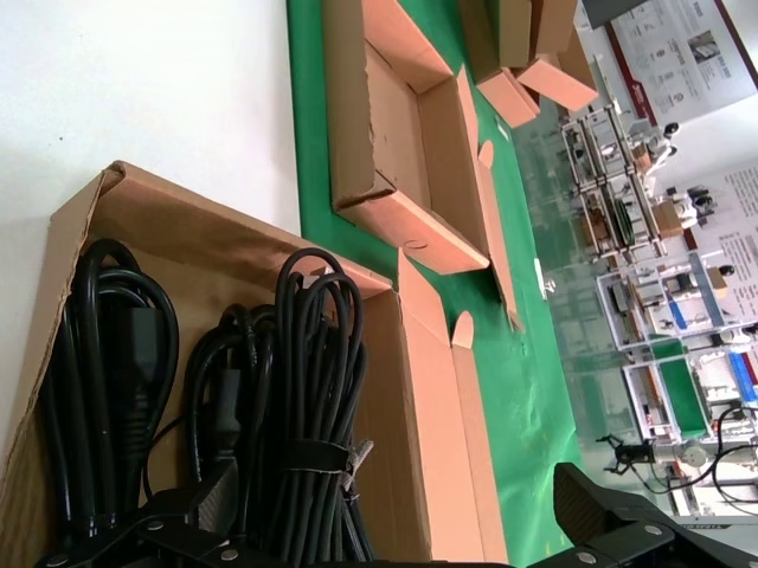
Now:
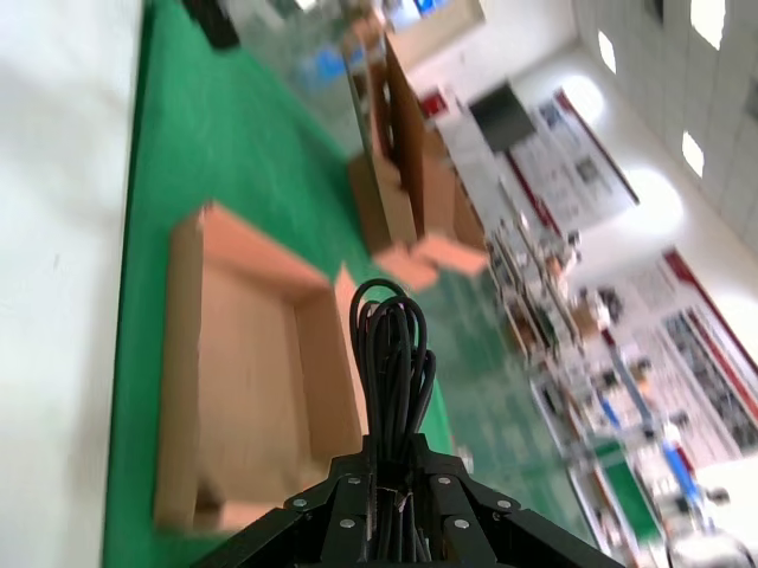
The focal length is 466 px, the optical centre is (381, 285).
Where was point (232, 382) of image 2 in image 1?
[374, 140]
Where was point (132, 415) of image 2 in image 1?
[310, 126]
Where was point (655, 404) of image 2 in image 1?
[730, 310]
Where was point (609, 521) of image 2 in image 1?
[656, 415]
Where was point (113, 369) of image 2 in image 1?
[294, 85]
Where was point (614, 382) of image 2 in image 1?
[688, 286]
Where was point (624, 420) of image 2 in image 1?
[692, 324]
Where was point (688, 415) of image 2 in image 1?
out of view
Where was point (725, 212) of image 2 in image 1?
out of view
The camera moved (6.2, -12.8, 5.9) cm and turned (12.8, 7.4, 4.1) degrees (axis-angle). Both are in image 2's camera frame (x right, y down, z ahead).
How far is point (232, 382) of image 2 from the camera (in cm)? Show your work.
Match in image 1: (374, 140)
Lens distortion: small
With the camera's turn undone = (374, 140) rotated by (-12.8, -7.4, -4.1) degrees = (308, 250)
Disparity in y = 250 - 382 = -132 px
Pixels from centre = 250 - 285 = -35 px
Depth = (focal length * move down - pixels from centre * move ahead) / disparity = (466 * (-12.8) - (-35) * 5.9) / (-132) = (-5964.8 - (-206.5)) / (-132) = -5758.3 / (-132) = 43.6 cm
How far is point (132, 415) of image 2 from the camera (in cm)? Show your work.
Match in image 1: (310, 126)
Lens distortion: small
With the camera's turn undone = (310, 126) rotated by (-12.8, -7.4, -4.1) degrees = (244, 240)
Disparity in y = 240 - 415 = -175 px
Pixels from centre = 240 - 285 = -45 px
Depth = (focal length * move down - pixels from centre * move ahead) / disparity = (466 * (-12.8) - (-45) * 5.9) / (-175) = (-5964.8 - (-265.5)) / (-175) = -5699.3 / (-175) = 32.6 cm
